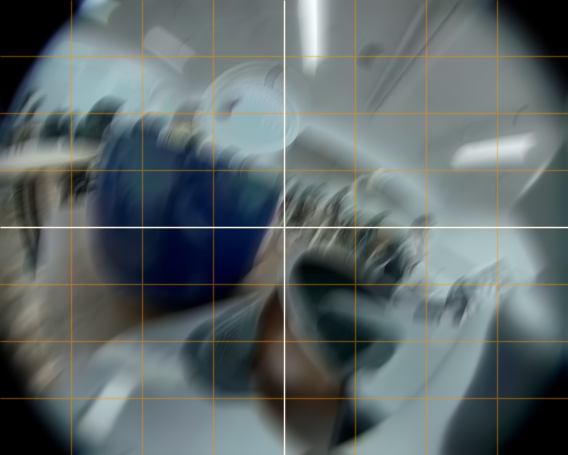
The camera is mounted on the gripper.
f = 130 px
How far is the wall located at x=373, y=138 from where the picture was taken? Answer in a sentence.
Measured from the camera, the wall located at x=373, y=138 is 2.14 m away.
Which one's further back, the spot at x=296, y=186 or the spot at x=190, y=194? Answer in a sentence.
Of the pair the spot at x=296, y=186 and the spot at x=190, y=194, the one farther out is the spot at x=296, y=186.
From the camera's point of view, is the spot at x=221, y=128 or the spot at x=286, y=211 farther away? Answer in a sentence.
Checking the spot at x=286, y=211 against the spot at x=221, y=128, the farther from the camera turns out to be the spot at x=286, y=211.
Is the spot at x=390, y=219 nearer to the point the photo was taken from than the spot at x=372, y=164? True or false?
False.
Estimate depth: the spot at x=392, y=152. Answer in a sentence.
The image puts the spot at x=392, y=152 at a depth of 2.13 m.
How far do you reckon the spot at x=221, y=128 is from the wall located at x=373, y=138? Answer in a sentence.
The direct distance between the spot at x=221, y=128 and the wall located at x=373, y=138 works out to 3.15 m.
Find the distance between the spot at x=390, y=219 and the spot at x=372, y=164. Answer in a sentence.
The straight-line distance between the spot at x=390, y=219 and the spot at x=372, y=164 is 2.73 m.
